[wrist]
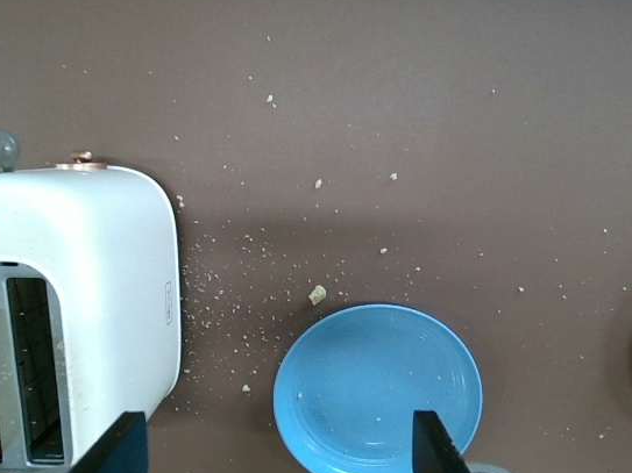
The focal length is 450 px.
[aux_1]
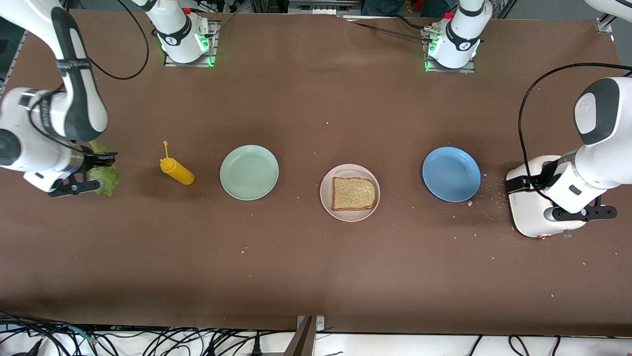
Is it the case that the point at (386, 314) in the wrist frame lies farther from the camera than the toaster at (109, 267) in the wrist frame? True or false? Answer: True
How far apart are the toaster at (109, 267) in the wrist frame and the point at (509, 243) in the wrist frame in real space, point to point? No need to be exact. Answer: 13in
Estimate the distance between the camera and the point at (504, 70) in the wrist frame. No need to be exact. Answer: 16in
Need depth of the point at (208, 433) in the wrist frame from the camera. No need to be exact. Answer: 18in
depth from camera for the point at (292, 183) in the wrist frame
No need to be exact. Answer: 16in
